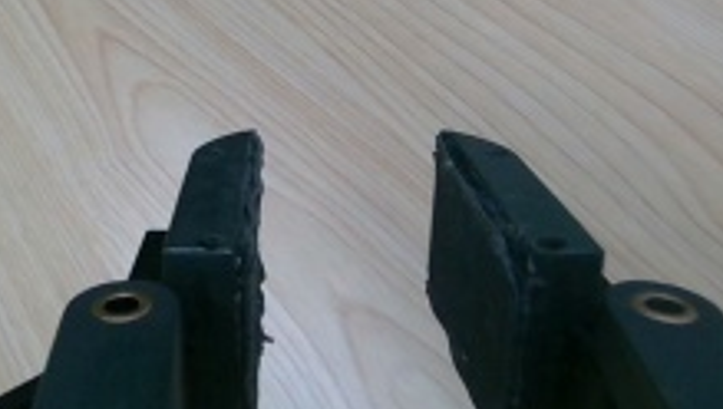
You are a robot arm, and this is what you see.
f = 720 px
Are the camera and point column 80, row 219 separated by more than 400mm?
No
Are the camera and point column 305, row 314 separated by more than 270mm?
No
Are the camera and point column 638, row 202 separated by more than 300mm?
No
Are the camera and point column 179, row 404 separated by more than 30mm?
Yes
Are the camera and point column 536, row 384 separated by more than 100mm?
No
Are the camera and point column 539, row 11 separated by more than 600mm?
No
